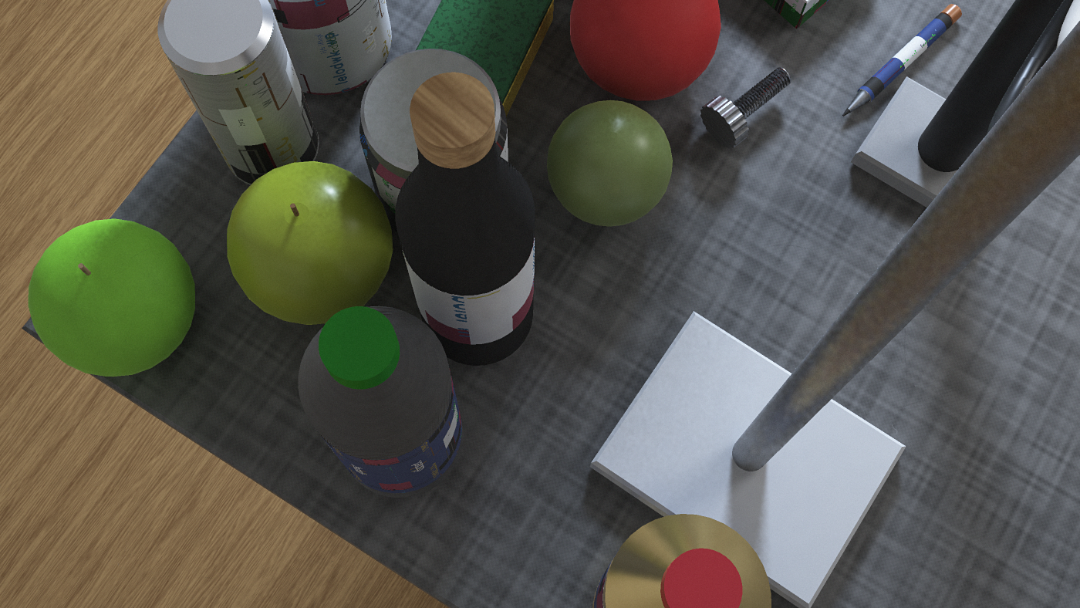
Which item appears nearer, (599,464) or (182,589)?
(599,464)

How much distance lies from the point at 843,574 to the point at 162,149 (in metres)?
1.17

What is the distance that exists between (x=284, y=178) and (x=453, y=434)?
0.15 meters

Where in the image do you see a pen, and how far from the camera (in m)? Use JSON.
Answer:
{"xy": [905, 57], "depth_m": 0.679}

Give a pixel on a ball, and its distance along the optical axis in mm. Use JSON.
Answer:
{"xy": [609, 163], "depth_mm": 597}

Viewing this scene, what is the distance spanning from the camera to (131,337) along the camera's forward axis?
57.0 cm

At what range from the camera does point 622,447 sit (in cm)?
60.0

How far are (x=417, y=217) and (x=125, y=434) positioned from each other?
1034mm

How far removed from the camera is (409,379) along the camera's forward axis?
480 millimetres

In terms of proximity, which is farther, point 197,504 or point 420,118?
point 197,504

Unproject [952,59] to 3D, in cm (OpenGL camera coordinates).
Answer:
(24.1, 14.3, -69.0)

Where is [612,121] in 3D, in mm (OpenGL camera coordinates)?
(37, 93, -602)

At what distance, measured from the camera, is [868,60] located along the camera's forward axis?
68.9cm

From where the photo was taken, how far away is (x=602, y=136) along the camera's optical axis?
1.963 ft

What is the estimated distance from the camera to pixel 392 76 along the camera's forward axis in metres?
0.57

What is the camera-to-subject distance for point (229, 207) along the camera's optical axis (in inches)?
25.80

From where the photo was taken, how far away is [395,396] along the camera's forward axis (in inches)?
18.77

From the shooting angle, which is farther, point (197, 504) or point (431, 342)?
point (197, 504)

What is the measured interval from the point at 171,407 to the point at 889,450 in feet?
1.22
